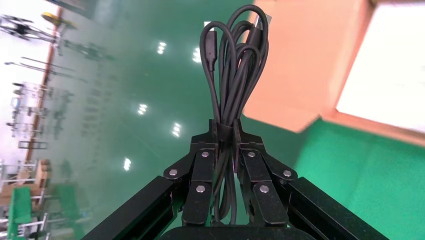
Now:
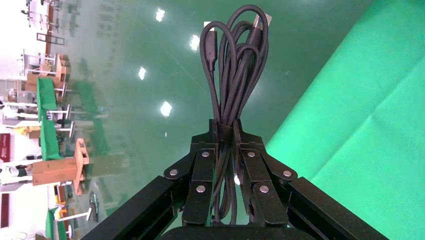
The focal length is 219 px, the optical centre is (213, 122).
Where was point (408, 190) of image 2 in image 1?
out of view
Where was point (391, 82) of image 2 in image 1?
[346, 199]
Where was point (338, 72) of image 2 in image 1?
hidden
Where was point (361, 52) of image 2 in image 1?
[314, 174]
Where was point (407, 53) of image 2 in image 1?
[348, 175]
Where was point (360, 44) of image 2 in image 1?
[311, 167]
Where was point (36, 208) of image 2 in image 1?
out of view
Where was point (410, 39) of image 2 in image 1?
[346, 164]
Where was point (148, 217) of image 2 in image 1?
on the gripper
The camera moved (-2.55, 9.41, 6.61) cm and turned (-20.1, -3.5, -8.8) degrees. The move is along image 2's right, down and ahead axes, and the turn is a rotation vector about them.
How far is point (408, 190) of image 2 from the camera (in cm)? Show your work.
Match in image 1: out of view, so can't triangulate
Estimated depth: about 30.9 cm
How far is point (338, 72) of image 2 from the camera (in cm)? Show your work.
Match in image 1: hidden, so can't triangulate
Estimated depth: about 36.5 cm
